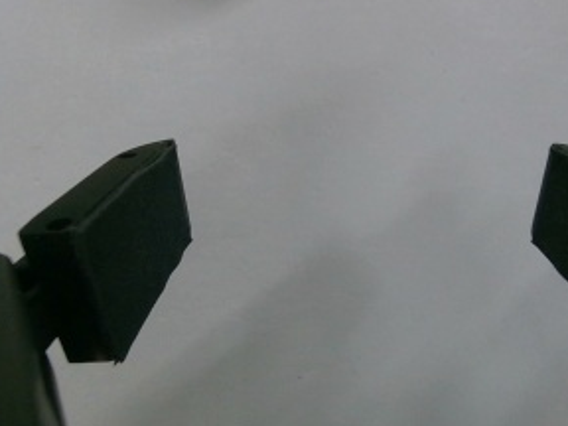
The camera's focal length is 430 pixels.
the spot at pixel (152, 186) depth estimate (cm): 8.8
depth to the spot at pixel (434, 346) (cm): 13.0
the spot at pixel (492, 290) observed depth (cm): 13.4
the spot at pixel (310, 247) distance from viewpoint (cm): 14.9
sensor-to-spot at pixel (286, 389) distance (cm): 13.0
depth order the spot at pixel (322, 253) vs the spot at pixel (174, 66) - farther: spot at pixel (174, 66)
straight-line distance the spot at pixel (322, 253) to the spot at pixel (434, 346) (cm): 4.7
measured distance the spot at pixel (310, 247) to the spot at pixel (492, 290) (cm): 6.2
